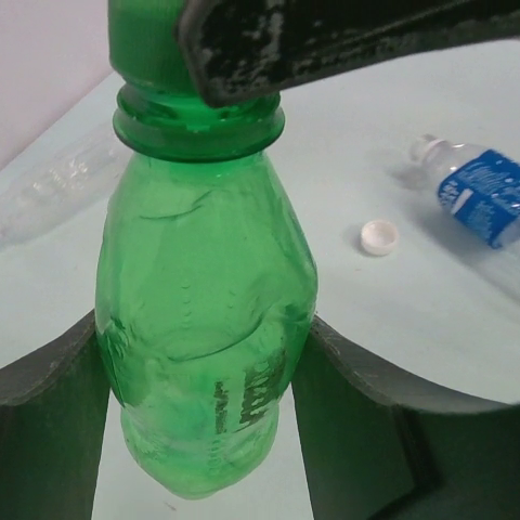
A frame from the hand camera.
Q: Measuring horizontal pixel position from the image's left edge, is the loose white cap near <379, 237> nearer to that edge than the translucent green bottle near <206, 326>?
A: no
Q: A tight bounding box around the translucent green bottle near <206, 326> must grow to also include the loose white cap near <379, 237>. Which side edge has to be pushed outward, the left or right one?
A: right
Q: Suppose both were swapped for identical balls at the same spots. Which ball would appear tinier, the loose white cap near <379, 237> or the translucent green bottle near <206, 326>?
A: the loose white cap
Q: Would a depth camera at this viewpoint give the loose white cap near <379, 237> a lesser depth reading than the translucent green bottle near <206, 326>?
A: no
